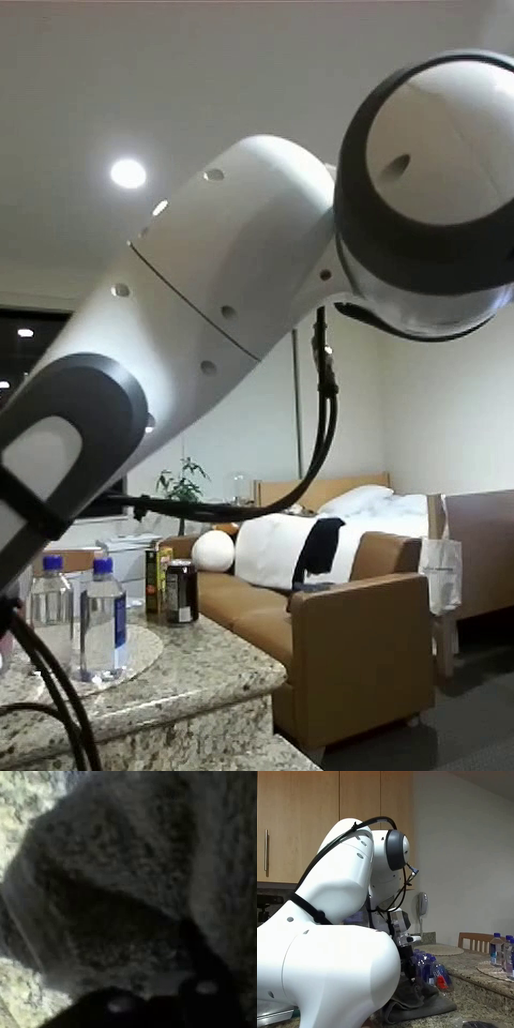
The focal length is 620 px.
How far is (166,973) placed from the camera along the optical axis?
16.1 cm

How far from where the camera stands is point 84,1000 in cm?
12.0

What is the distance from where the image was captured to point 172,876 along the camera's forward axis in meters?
0.154

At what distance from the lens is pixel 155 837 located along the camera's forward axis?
15.1 centimetres

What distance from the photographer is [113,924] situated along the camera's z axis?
6.49 inches

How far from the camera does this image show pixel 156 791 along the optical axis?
14.8cm

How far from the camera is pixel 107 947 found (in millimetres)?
165

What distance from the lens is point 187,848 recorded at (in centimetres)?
15.1
